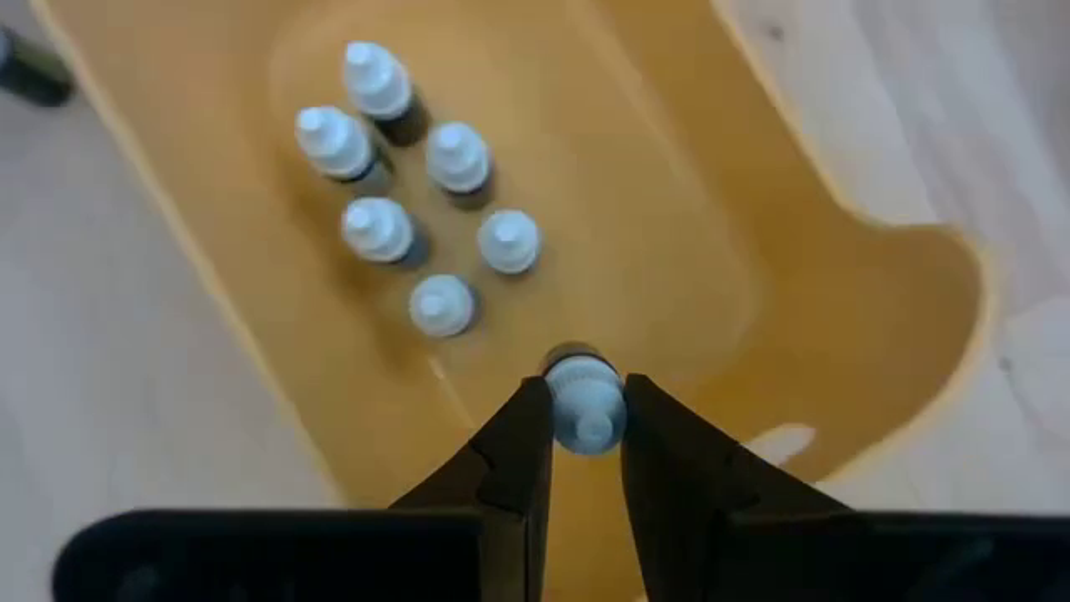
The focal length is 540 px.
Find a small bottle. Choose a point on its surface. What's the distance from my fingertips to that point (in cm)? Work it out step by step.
Where the fingertips would meet: at (590, 399), depth: about 11.0 cm
Small bottle: at (385, 97), depth: about 17.2 cm
Forward = object depth - fingertip depth = 17.2 - 11.0 = 6.2 cm
Right of the fingertips: about -5.9 cm
Down from the fingertips: about -8.5 cm
Total distance = sqrt(forward^2 + right^2 + down^2) = sqrt(6.2^2 + (-5.9)^2 + (-8.5)^2) = 12.1 cm
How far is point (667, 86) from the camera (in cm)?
19.0
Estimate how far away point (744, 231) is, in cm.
19.8
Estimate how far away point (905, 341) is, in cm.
14.0
